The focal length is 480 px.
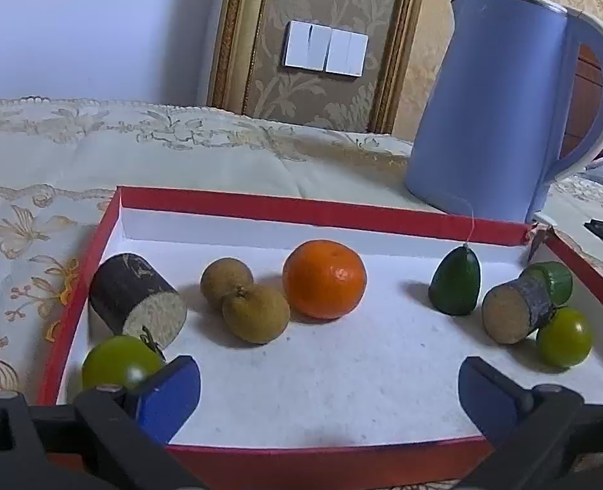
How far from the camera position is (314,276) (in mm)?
236

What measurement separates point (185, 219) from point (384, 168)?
0.306 meters

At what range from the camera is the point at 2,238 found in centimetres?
25.8

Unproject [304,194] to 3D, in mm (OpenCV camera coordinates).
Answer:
(3, -44, 413)

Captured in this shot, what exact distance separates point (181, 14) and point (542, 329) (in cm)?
85.0

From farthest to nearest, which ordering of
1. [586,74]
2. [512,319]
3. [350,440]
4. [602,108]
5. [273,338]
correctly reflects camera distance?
1. [586,74]
2. [602,108]
3. [512,319]
4. [273,338]
5. [350,440]

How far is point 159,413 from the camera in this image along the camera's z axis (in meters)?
0.114

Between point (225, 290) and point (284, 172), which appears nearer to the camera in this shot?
point (225, 290)

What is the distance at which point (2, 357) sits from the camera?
0.578 ft

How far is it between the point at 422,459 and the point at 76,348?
139 millimetres

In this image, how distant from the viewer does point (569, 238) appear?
46.0cm

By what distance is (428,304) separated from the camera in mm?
282

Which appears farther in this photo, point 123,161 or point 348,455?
point 123,161

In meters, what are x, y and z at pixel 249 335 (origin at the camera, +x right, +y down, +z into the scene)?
(-0.024, 0.040, 0.213)

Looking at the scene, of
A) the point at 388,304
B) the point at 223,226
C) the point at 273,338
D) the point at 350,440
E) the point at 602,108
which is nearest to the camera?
the point at 350,440

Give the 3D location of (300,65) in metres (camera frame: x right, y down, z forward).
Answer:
(-0.004, -0.346, 0.876)

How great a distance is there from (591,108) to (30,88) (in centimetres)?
146.4

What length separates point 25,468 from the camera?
0.060 metres

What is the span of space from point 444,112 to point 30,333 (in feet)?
1.298

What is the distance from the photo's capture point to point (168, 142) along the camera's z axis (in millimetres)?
471

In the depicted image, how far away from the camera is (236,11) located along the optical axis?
0.774 metres

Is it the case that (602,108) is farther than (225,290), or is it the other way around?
(602,108)

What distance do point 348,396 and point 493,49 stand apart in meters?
0.342
